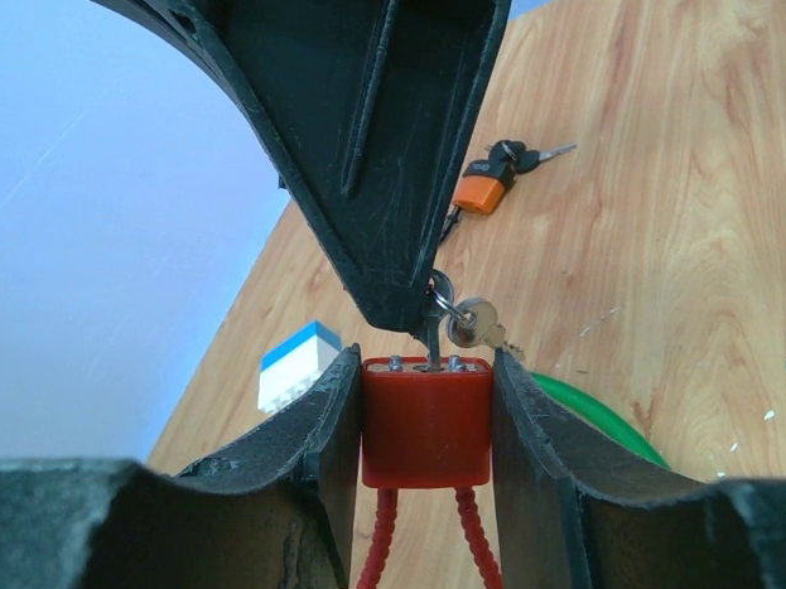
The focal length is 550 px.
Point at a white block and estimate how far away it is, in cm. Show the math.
Pixel: (295, 362)
Endpoints: (259, 392), (337, 335)
Size in pixels = √((337 - 259)² + (392 - 335)²) = 97 px
Physical size ≈ 7.8 cm
Distance = focal length · physical size / size in pixels = 550 · 7.8 / 97 = 44.2 cm
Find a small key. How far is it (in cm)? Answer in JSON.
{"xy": [533, 157], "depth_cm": 45.6}
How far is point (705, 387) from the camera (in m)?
0.268
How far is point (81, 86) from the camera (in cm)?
56.5
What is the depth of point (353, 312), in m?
0.489
